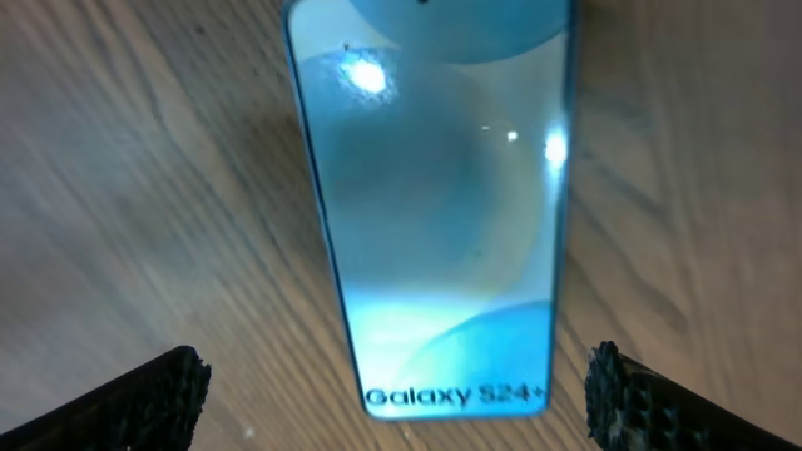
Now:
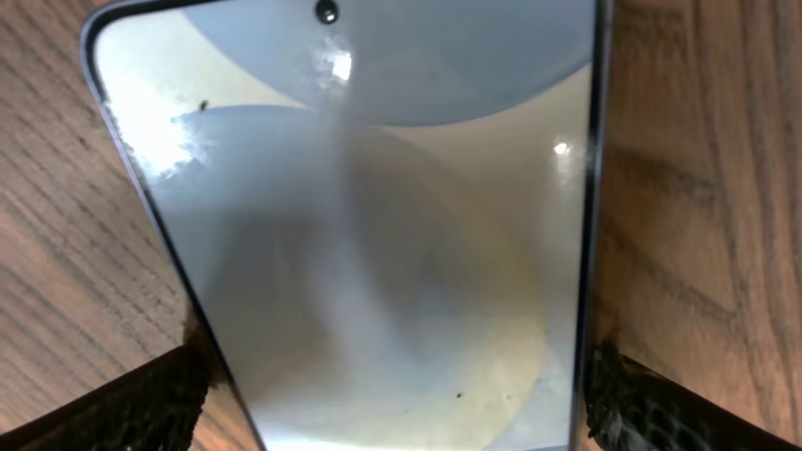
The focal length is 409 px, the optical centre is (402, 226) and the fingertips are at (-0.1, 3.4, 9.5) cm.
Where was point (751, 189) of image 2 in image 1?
[666, 118]
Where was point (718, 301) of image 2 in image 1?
[650, 199]
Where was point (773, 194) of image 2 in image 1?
[680, 122]
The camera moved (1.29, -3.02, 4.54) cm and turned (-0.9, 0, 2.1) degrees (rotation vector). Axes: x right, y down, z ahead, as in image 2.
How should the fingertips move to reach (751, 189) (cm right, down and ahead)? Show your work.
Same point in image 1: (666, 118)
Lens distortion: small
With the camera's turn undone = (666, 118) rotated by (0.9, 0, -2.1) degrees = (663, 101)
Disparity in x = 663 − 751 = -88 px
Pixels from centre = 663 − 402 = 261 px
Depth = (focal length × move right − pixels from centre × move ahead) / disparity = (409 × 1.29 − 261 × 4.54) / (-88) = (527.61 − 1184.94) / (-88) = -657.33 / (-88) = 7.5 cm
Right of the camera = (x − centre x) × depth / focal length = (751 − 402) × 7.5 / 409 = 6.4 cm
Down from the camera = (y − centre y) × depth / focal length = (189 − 226) × 7.5 / 409 = -0.7 cm
From the fingertips = (right, down, depth) − fingertips = (6.4, -0.7, 7.5) − (-0.1, 3.4, 9.5) = (6.5, -4.1, -2.0) cm
Is that point where the fingertips would close? no
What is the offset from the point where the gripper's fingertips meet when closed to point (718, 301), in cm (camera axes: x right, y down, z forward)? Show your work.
Same point in image 1: (650, 199)
Lens distortion: small
With the camera's turn undone = (650, 199) rotated by (0.9, 0, -2.1) degrees = (649, 183)
Disparity in y = 183 − 301 = -118 px
Pixels from centre = 183 − 226 = -43 px
Depth = (focal length × move down − pixels from centre × move ahead) / disparity = (409 × (-3.02) − (-43) × 4.54) / (-118) = (-1235.18 − (-195.22)) / (-118) = -1039.96 / (-118) = 8.8 cm
Right of the camera = (x − centre x) × depth / focal length = (718 − 402) × 8.8 / 409 = 6.8 cm
Down from the camera = (y − centre y) × depth / focal length = (301 − 226) × 8.8 / 409 = 1.6 cm
From the fingertips = (right, down, depth) − fingertips = (6.8, 1.6, 8.8) − (-0.1, 3.4, 9.5) = (6.9, -1.8, -0.7) cm
Is that point where the fingertips would close? no
